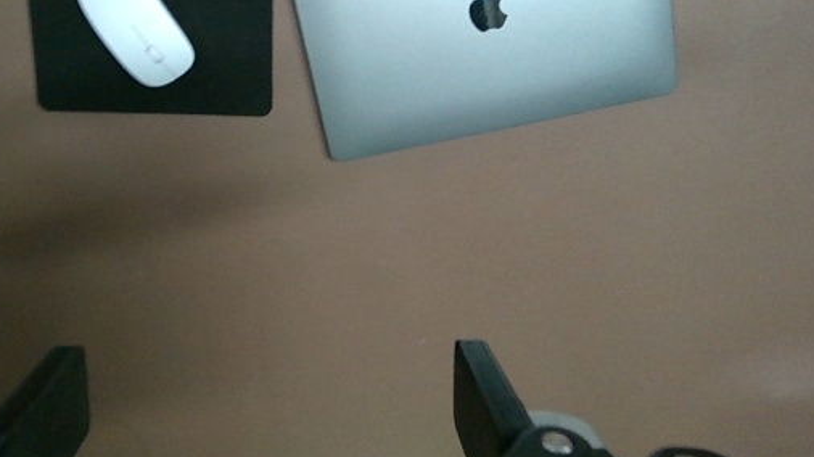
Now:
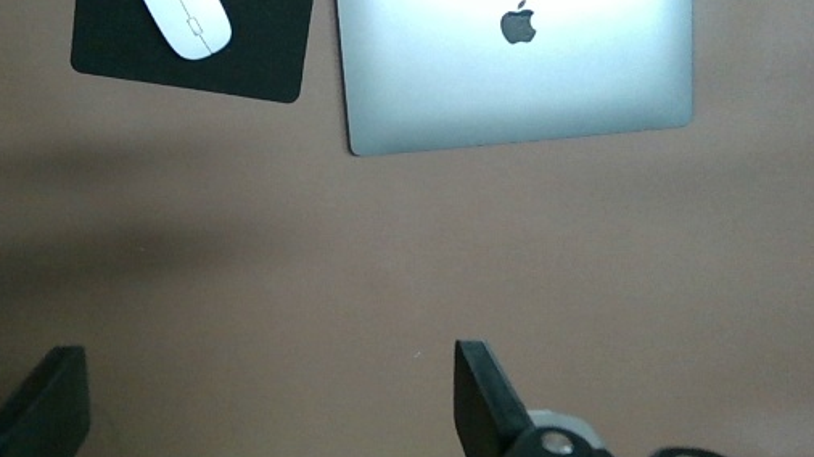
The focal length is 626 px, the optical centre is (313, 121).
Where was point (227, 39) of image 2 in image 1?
[190, 61]
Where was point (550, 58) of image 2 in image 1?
[525, 41]
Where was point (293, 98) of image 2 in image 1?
[266, 111]
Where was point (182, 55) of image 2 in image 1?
[147, 84]
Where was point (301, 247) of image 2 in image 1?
[294, 254]
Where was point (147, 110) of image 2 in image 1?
[121, 140]
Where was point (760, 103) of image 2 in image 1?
[746, 60]
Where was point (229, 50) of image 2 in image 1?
[193, 72]
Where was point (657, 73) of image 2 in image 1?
[636, 42]
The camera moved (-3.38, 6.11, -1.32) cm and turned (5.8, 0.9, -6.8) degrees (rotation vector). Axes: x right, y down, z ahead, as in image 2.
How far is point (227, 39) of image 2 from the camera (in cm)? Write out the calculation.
In image 1: (190, 61)
Lens distortion: small
Corrected for the turn = (190, 61) rotated by (-5.8, -0.9, 6.8) degrees = (185, 110)
Disparity in y = 110 - 39 = 71 px
Pixels from centre = 110 - 121 = -11 px
Depth = (focal length × move down - pixels from centre × move ahead) / disparity = (626 × 6.11 - (-11) × (-1.32)) / 71 = (3824.86 - 14.52) / 71 = 3810.34 / 71 = 53.7 cm
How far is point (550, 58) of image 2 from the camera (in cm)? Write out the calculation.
In image 1: (525, 41)
Lens distortion: small
Corrected for the turn = (525, 41) rotated by (-5.8, -0.9, 6.8) degrees = (517, 130)
Disparity in y = 130 - 58 = 72 px
Pixels from centre = 130 - 121 = 9 px
Depth = (focal length × move down - pixels from centre × move ahead) / disparity = (626 × 6.11 - 9 × (-1.32)) / 72 = (3824.86 - (-11.88)) / 72 = 3836.74 / 72 = 53.3 cm
